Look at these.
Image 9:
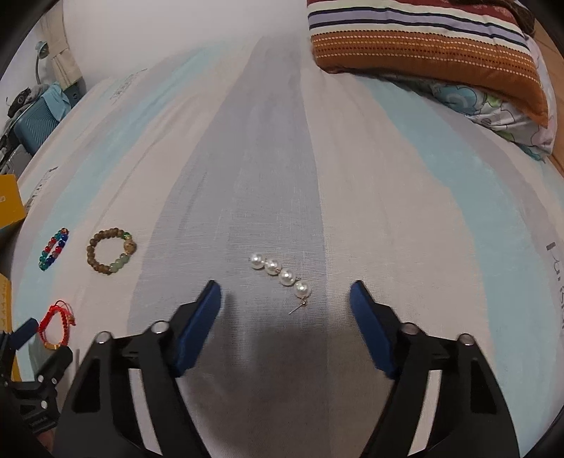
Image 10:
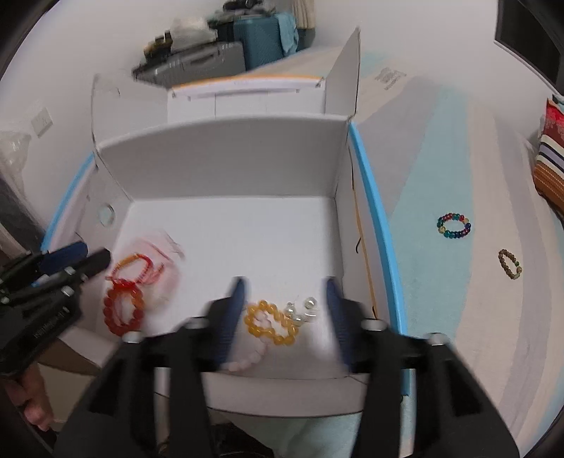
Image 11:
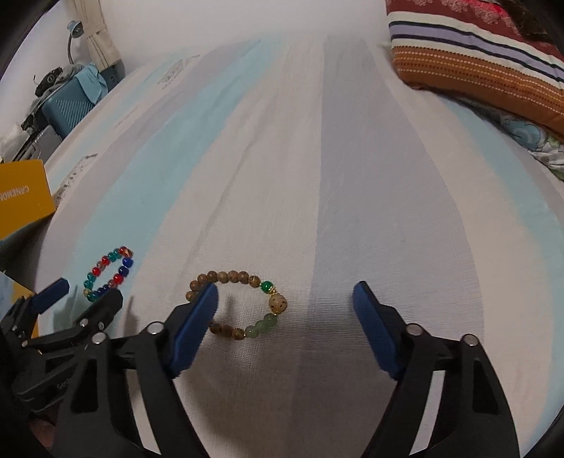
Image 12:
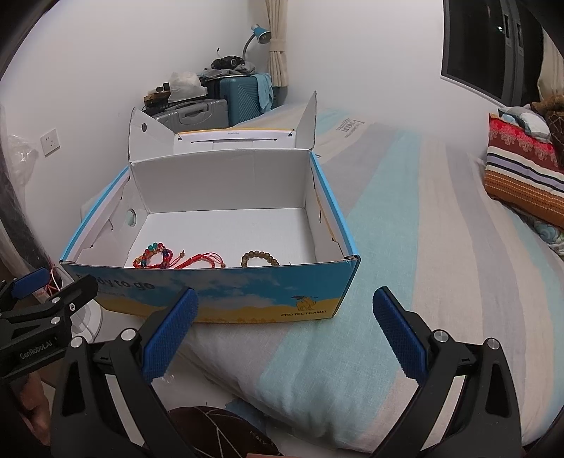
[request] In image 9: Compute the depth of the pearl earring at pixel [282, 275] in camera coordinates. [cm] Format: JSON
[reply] {"value_cm": 14.5}
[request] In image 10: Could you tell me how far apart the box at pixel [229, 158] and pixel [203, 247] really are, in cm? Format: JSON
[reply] {"value_cm": 11.1}
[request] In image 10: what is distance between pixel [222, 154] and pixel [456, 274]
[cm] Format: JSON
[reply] {"value_cm": 33.5}
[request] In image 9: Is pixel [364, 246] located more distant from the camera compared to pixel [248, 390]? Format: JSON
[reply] {"value": true}
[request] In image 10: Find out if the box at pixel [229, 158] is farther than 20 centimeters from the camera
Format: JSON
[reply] {"value": true}
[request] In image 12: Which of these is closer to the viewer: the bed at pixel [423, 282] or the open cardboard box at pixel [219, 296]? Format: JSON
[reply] {"value": "open cardboard box"}
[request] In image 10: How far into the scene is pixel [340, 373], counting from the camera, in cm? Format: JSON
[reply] {"value_cm": 17.3}
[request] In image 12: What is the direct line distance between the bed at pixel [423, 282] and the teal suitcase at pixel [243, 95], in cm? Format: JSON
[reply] {"value_cm": 118.7}
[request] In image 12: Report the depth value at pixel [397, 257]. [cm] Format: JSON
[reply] {"value_cm": 32.8}
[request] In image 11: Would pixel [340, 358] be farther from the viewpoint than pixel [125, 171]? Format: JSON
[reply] {"value": false}
